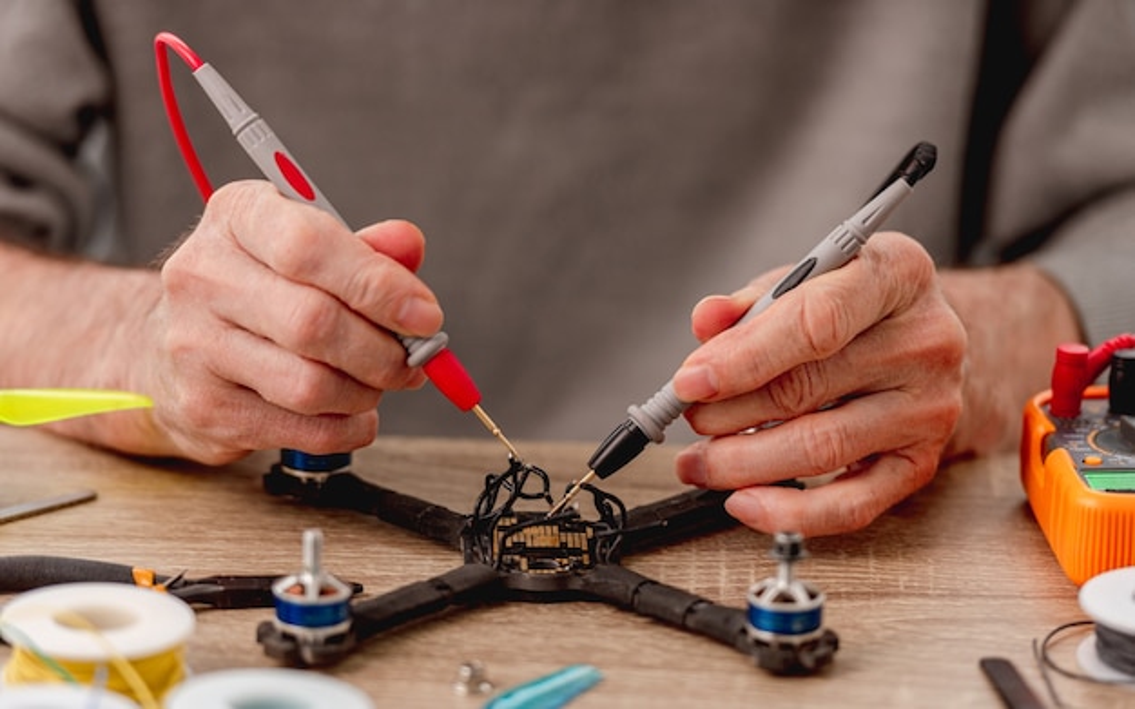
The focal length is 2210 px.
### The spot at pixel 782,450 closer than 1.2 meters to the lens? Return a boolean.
true

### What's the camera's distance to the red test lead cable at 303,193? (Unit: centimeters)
Roughly 66.5 centimeters.

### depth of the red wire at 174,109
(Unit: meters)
0.702 meters from the camera.

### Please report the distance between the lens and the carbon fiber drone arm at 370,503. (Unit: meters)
The camera is 0.687 meters from the carbon fiber drone arm at 370,503.

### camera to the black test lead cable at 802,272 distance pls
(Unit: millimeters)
It's about 661 millimeters away.

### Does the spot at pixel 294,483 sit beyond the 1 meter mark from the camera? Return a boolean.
false

